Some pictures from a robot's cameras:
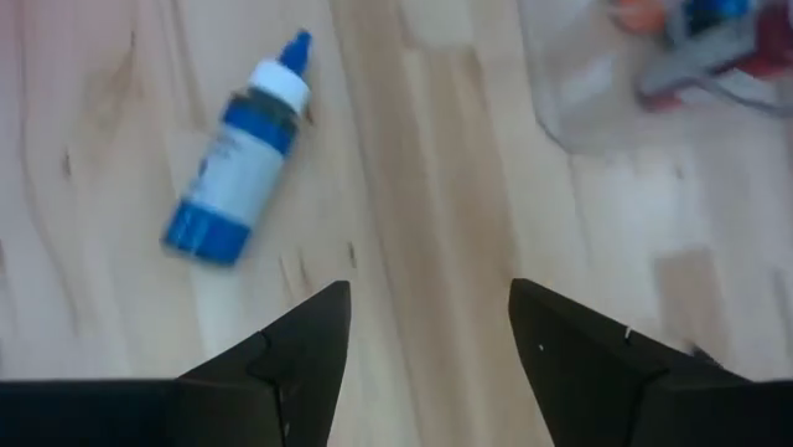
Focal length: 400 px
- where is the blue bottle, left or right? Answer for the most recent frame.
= left
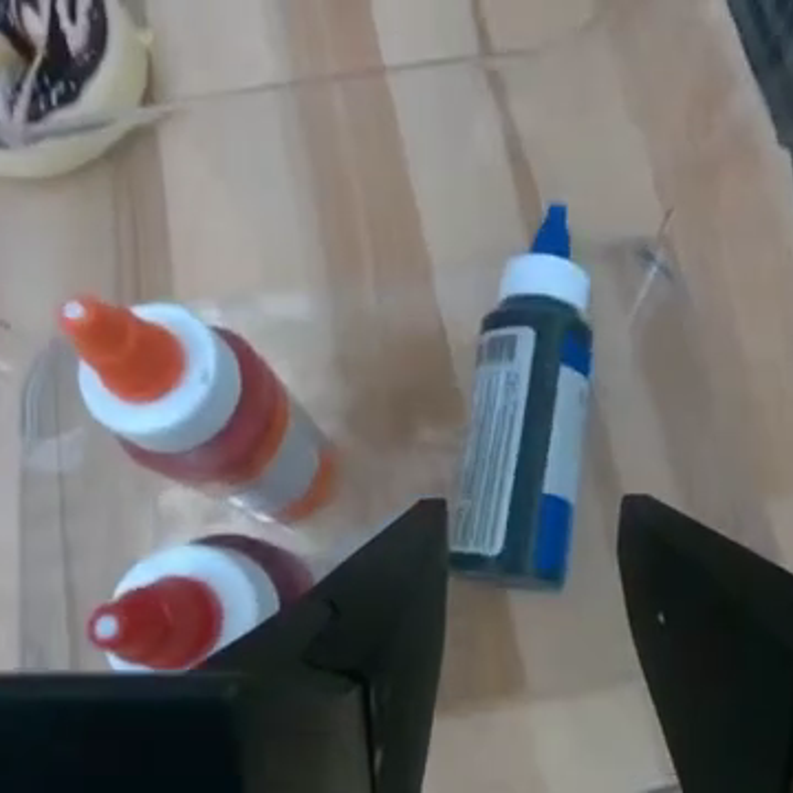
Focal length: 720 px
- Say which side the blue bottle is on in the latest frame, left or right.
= right
